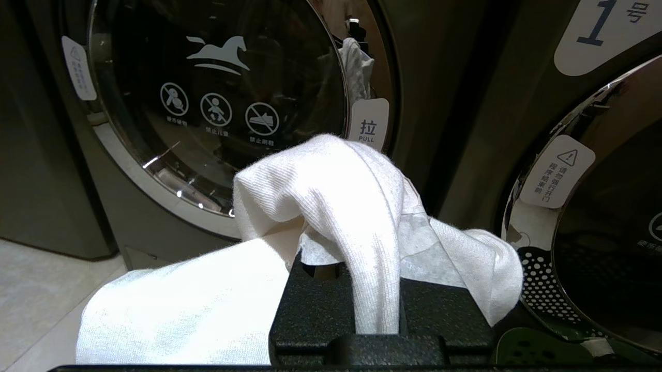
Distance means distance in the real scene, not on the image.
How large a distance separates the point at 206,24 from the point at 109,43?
0.558 ft

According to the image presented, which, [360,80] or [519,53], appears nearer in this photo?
[519,53]

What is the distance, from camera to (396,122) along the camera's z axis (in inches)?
18.14

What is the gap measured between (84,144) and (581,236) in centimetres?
84.4

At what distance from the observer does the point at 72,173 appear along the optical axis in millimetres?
745

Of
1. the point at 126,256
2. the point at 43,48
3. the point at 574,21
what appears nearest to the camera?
the point at 574,21

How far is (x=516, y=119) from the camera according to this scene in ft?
1.317

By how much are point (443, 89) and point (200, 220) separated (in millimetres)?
483

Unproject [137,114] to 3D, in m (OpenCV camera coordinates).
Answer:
(-0.329, -0.119, 0.561)

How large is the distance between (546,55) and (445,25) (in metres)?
0.113

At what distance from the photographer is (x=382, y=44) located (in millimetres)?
408

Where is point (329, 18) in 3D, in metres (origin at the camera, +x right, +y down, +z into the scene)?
(-0.004, -0.202, 0.405)

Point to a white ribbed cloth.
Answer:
(320,206)

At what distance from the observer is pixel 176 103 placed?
528mm

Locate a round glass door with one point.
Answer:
[217,104]

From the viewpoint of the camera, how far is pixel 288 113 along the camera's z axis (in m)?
0.495

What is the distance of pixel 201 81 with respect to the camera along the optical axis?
1.632 ft

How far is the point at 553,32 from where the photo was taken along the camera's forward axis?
1.126 ft

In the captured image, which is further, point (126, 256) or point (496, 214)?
point (126, 256)
